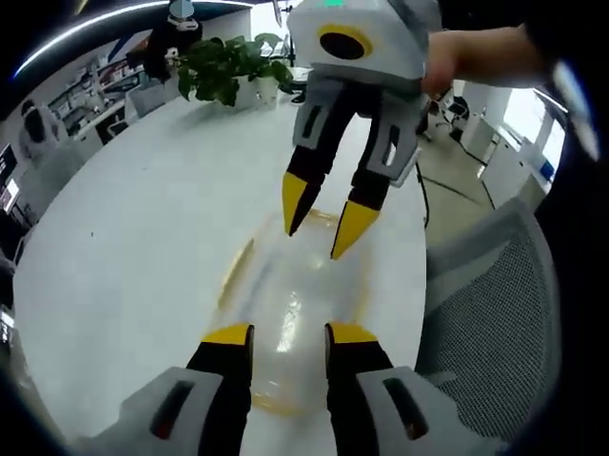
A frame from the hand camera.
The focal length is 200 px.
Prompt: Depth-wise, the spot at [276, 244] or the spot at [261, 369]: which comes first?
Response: The spot at [261, 369].

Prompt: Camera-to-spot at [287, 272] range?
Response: 23.8 cm.

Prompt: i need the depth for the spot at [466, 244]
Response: 20.2 cm.

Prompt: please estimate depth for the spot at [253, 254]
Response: 25.1 cm.

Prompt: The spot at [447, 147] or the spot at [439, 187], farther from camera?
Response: The spot at [447, 147].

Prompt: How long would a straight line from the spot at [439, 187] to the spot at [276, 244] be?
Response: 214.4 cm.

